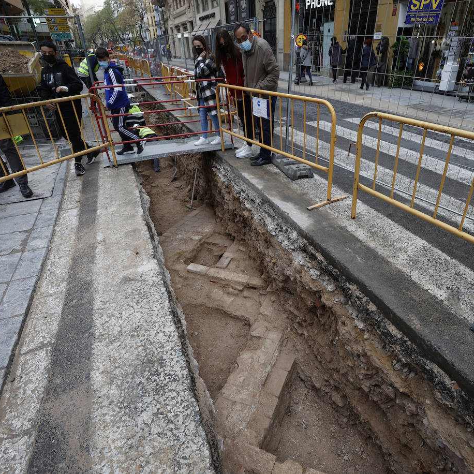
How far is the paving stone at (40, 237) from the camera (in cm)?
376.2
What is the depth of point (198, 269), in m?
4.297
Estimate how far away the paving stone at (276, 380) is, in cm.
296.7
